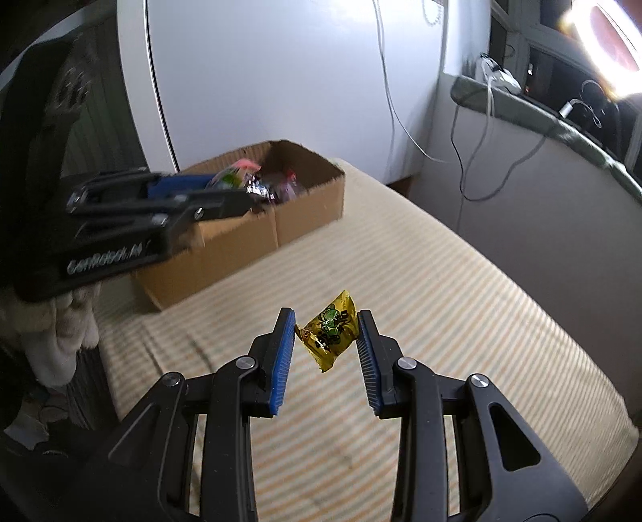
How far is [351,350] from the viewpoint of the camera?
19.9cm

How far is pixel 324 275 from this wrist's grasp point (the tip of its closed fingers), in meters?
0.127

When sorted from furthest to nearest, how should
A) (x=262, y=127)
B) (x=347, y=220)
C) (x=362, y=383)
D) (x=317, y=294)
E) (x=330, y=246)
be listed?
(x=262, y=127), (x=347, y=220), (x=330, y=246), (x=317, y=294), (x=362, y=383)

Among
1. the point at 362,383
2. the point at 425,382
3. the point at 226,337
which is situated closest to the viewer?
the point at 425,382

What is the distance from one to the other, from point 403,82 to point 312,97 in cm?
23.7

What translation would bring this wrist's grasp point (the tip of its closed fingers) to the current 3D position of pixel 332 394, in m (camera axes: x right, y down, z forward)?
(0.007, 0.074, 0.043)

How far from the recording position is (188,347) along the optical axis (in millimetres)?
192

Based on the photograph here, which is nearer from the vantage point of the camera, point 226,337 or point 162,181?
point 162,181

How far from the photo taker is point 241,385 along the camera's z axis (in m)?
0.068

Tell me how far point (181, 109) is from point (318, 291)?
0.301m

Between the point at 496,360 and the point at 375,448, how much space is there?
14.1 centimetres

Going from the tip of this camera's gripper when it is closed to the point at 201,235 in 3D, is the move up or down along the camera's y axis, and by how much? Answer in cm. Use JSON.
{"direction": "up", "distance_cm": 5.2}

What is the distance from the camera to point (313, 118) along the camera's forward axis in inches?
15.26

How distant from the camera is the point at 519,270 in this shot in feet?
1.614

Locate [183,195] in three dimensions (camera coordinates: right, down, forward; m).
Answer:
(-0.074, -0.031, 0.114)

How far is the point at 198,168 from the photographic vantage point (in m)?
0.311

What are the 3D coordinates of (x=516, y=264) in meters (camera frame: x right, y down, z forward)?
(0.501, 0.027, 0.496)

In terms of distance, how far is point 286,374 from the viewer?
0.282ft

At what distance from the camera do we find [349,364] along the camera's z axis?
18.9 centimetres

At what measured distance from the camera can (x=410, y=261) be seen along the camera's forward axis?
266mm

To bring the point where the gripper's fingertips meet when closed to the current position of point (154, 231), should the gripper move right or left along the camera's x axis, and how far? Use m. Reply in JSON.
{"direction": "left", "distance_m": 0.068}

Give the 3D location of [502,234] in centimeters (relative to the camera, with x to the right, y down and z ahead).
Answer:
(45.9, -4.8, 51.1)

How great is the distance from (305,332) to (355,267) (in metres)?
0.156

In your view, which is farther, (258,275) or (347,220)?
(347,220)

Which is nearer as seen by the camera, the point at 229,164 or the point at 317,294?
the point at 317,294

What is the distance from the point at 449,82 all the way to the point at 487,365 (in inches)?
24.35

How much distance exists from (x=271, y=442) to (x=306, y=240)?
0.217m
